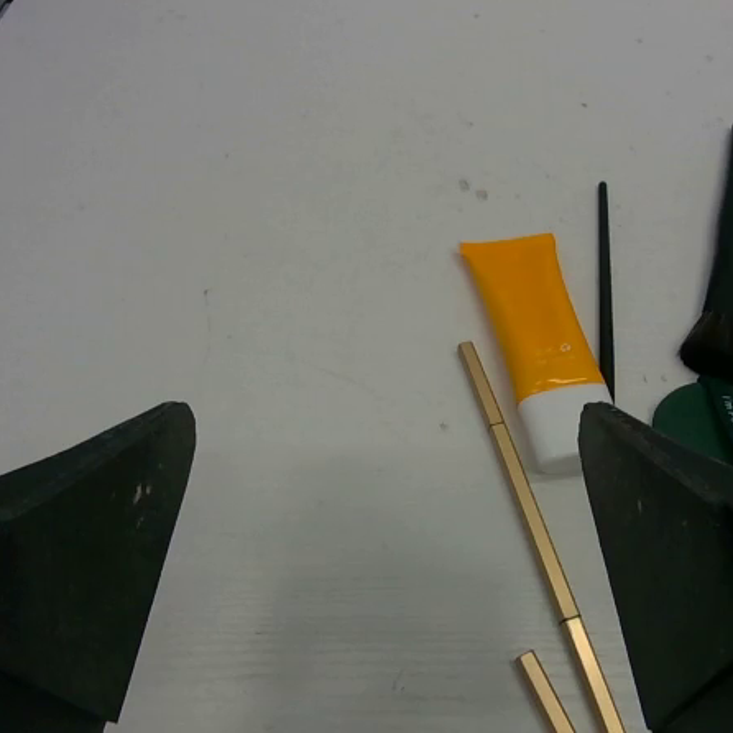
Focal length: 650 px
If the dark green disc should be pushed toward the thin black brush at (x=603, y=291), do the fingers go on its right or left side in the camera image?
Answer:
Right.
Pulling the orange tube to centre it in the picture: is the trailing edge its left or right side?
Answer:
Right.
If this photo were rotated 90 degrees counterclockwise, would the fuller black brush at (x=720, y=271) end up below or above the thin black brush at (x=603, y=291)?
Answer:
Above.
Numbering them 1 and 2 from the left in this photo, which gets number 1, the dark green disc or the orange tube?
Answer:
The orange tube.
